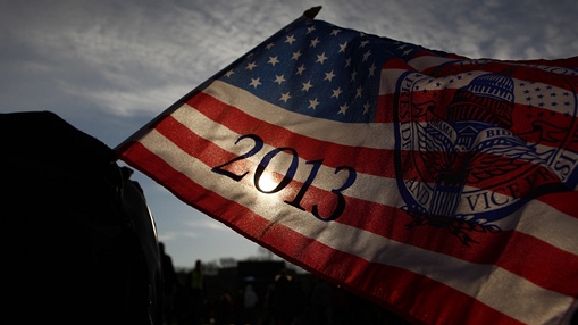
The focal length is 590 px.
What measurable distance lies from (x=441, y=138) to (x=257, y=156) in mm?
875

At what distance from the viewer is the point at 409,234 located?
2267 millimetres

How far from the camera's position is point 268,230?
2.58 meters

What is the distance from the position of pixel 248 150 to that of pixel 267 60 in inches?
20.8

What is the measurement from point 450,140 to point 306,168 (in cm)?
67

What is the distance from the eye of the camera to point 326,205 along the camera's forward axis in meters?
2.55

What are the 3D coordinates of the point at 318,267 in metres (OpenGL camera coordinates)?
(0.12, -0.43, -2.40)

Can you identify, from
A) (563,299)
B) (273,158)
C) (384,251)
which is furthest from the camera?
(273,158)

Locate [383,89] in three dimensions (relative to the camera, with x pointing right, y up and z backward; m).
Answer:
(0.43, 0.33, -2.69)

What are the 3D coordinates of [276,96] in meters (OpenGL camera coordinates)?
(-0.06, 0.34, -3.00)

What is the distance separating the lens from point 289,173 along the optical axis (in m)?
2.72

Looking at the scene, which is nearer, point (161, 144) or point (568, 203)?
point (568, 203)

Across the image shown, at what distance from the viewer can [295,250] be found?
8.08 feet

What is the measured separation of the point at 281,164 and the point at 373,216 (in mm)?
559

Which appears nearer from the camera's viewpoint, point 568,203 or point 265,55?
point 568,203

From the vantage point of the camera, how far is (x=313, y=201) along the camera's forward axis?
2.57m

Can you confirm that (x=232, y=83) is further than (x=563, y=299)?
Yes

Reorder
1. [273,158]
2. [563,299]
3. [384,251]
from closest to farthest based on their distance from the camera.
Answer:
[563,299] → [384,251] → [273,158]

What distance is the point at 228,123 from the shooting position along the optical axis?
9.76ft

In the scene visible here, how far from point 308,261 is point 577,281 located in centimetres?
100

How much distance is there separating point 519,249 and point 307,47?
5.01 feet

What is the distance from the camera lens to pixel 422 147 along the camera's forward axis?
95.9 inches

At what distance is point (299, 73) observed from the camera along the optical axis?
301 cm
